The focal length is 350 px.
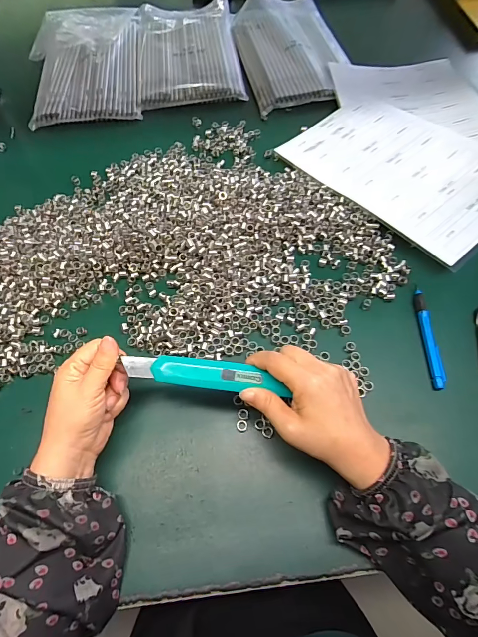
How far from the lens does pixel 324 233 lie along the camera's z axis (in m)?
0.46

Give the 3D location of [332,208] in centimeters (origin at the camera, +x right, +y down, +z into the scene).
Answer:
(12.3, -14.5, 47.2)

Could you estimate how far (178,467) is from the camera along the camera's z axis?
1.090 ft

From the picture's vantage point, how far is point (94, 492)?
0.30 meters

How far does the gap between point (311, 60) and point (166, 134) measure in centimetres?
30.5

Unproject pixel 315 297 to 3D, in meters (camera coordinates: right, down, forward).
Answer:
(0.090, -0.024, 0.415)

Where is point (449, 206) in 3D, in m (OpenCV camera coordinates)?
(0.271, -0.143, 0.464)

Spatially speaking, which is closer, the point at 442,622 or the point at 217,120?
the point at 442,622

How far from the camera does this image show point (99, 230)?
1.481 feet

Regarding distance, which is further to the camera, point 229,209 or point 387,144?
point 387,144

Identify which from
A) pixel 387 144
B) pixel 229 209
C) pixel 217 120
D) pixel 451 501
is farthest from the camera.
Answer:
pixel 217 120

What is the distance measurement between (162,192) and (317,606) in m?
0.57

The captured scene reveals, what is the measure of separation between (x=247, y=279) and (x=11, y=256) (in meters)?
0.30

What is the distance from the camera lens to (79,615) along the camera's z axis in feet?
0.83

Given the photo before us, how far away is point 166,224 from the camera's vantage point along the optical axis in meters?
0.45

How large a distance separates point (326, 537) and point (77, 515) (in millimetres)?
213

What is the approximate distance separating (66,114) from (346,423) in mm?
651

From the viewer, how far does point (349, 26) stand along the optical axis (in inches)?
43.13

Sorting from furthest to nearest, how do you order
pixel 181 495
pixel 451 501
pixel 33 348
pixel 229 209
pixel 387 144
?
pixel 387 144
pixel 229 209
pixel 33 348
pixel 181 495
pixel 451 501

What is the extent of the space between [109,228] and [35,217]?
0.12m

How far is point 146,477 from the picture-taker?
325mm

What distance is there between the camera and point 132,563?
0.29m

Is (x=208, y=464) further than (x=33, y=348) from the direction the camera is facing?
No
